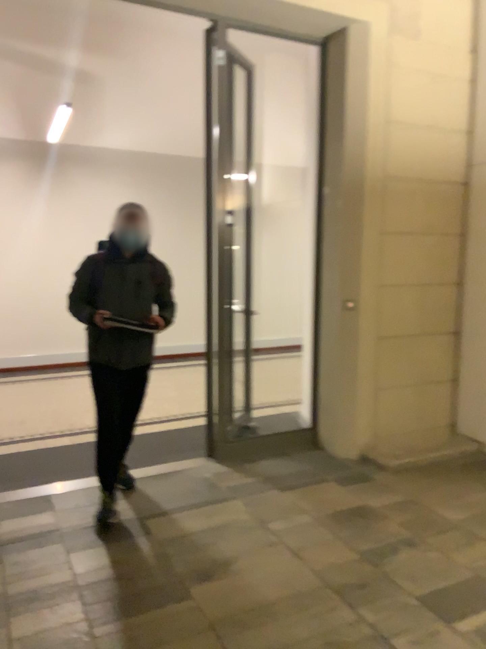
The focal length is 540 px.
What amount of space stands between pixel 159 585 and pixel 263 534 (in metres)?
0.67

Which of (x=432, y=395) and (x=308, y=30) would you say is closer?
(x=308, y=30)

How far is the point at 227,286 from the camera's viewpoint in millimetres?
3777

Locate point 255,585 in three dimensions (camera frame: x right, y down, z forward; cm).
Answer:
(6, 123, 247)

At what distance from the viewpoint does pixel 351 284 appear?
157 inches

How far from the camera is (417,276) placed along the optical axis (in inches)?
159

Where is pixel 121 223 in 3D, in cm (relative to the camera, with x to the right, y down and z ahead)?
(-71, -55, 315)

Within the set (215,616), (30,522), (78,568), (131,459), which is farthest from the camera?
(131,459)

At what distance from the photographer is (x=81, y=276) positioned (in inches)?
128

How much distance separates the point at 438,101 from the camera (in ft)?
12.9

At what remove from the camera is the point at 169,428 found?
4598 mm

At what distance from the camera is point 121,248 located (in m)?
3.19

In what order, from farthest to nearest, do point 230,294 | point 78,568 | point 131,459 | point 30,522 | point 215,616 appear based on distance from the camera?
1. point 131,459
2. point 230,294
3. point 30,522
4. point 78,568
5. point 215,616

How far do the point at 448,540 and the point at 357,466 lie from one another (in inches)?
40.9

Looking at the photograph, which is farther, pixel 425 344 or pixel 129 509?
pixel 425 344

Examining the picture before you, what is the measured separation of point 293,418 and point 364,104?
99.5 inches

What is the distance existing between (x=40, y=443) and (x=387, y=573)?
291 cm

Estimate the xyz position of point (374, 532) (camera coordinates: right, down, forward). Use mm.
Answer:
(731, 1183, 2953)

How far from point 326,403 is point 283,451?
51cm

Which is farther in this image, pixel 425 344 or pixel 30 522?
pixel 425 344

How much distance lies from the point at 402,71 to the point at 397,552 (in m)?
3.13

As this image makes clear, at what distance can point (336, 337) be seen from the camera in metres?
4.12

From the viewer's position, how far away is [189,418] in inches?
185
